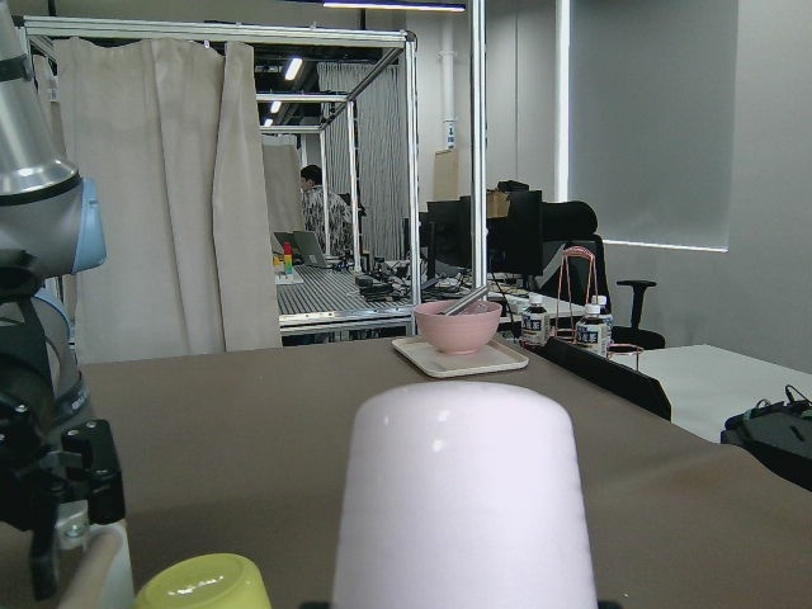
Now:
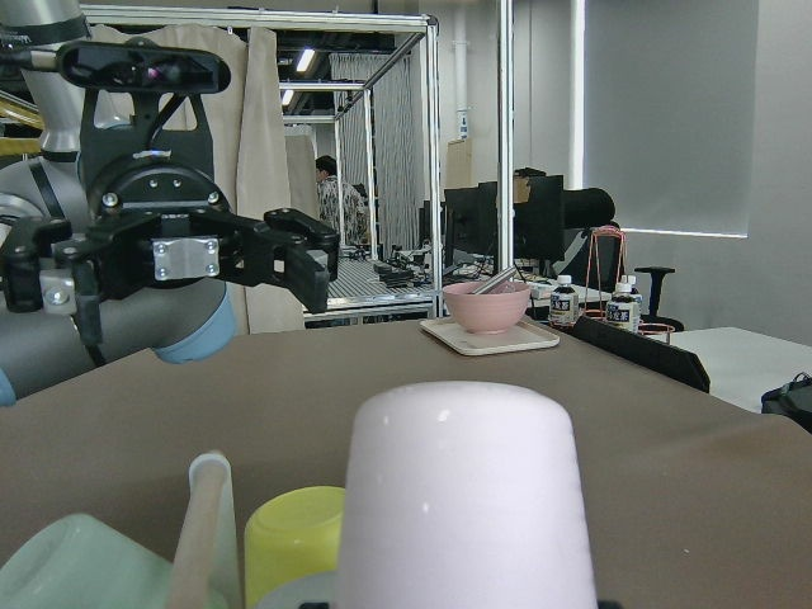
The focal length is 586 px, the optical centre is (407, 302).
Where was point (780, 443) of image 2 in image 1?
[734, 476]
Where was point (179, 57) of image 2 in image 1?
moved
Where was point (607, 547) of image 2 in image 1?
hidden
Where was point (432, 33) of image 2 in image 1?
[410, 49]
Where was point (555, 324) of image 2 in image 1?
[526, 343]
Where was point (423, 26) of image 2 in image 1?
[401, 41]
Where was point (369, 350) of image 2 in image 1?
[338, 371]
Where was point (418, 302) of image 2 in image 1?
[398, 316]
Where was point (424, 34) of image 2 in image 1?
[403, 50]
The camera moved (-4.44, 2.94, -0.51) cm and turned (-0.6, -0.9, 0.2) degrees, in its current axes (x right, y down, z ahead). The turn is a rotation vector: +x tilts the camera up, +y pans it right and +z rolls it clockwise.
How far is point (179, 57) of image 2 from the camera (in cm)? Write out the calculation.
Match in image 1: it moved, so can't triangulate
Depth by eye ≈ 31.2 cm
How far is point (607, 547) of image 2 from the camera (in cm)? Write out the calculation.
Match in image 1: hidden, so can't triangulate
Depth by eye ≈ 50.4 cm
